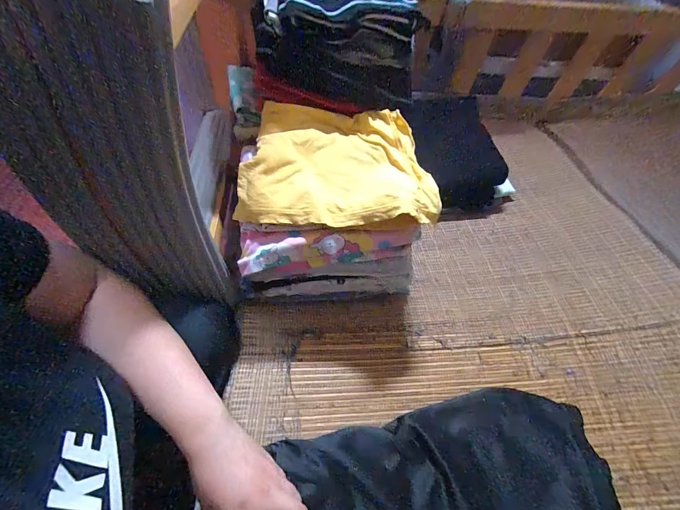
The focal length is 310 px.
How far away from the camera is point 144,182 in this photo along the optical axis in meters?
0.267

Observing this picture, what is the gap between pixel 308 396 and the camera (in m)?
0.435

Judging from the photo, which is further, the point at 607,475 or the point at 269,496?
the point at 607,475

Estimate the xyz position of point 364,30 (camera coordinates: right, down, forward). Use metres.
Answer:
(0.032, -0.294, 0.406)

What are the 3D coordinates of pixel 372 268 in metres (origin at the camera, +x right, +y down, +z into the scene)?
(0.046, 0.019, 0.443)

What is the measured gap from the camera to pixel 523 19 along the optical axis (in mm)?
635

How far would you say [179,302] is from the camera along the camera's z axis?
0.387m

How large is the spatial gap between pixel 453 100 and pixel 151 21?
73.6cm

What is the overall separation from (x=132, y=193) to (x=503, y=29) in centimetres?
76.4

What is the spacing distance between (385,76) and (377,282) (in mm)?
349

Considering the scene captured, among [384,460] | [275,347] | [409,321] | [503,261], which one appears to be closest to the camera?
[384,460]

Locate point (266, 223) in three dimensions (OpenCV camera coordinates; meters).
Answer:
(-0.092, -0.039, 0.387)

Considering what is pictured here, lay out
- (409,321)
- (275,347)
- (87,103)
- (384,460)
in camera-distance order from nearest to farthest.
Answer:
1. (87,103)
2. (384,460)
3. (275,347)
4. (409,321)

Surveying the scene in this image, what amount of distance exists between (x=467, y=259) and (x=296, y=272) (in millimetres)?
336

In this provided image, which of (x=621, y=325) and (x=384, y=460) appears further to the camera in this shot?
(x=621, y=325)

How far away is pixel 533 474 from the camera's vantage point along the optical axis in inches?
15.50

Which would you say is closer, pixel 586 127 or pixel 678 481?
pixel 678 481

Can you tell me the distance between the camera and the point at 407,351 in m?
0.485

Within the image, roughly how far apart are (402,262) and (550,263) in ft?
1.036

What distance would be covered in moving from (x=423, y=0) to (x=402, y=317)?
580 mm

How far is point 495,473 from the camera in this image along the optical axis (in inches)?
15.56

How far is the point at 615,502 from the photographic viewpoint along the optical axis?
0.383m

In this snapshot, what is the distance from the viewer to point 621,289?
0.523 meters
